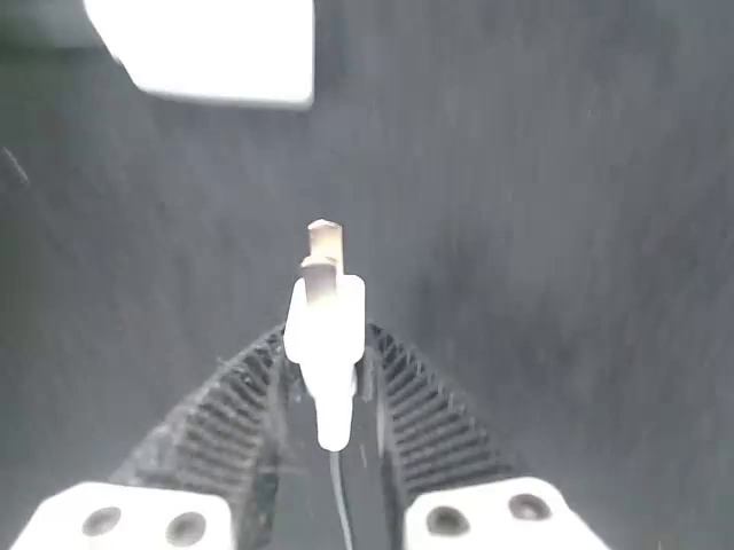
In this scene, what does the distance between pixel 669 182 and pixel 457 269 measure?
76mm

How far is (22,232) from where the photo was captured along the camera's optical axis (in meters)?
0.16

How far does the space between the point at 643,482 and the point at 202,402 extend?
17.1 cm

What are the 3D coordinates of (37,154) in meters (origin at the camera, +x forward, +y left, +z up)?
(0.156, 0.097, 0.034)

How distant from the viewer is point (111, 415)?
0.17 metres

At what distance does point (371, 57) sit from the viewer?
0.520 feet

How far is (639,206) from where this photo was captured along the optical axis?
0.17 metres

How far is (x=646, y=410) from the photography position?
18.6cm

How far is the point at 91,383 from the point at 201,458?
10.5 cm

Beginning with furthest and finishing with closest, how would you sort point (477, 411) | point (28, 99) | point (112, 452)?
point (112, 452) > point (28, 99) > point (477, 411)

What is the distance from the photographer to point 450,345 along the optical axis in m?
0.18

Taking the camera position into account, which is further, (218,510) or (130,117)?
(130,117)

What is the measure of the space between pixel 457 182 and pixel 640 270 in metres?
0.07

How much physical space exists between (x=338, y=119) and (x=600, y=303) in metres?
0.11

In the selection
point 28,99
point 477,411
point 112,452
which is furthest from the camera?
point 112,452

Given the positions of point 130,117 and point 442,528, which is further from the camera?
point 130,117

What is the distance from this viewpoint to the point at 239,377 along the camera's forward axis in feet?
0.34

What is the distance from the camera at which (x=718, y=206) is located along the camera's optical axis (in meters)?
0.18

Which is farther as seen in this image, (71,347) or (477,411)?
(71,347)

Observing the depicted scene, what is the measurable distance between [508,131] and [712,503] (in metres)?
0.16

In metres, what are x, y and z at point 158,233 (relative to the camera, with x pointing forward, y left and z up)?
(0.163, 0.063, 0.011)

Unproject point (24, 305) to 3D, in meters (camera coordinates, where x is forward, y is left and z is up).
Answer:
(0.164, 0.105, -0.012)

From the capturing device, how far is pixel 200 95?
15.6 centimetres
